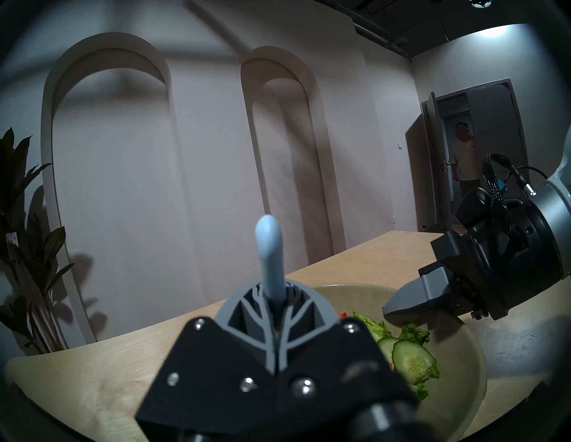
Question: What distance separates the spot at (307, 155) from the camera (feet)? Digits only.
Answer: 6.8

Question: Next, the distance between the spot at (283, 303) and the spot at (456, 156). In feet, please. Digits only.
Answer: 14.4

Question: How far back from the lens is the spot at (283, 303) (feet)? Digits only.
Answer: 0.3

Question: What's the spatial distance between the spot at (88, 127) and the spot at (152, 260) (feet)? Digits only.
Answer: 3.1

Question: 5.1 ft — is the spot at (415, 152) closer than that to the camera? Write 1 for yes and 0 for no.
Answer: 0

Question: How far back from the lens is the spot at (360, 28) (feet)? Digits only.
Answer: 8.2

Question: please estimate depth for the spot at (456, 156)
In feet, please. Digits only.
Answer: 10.5

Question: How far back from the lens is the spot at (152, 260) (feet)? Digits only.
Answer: 4.4

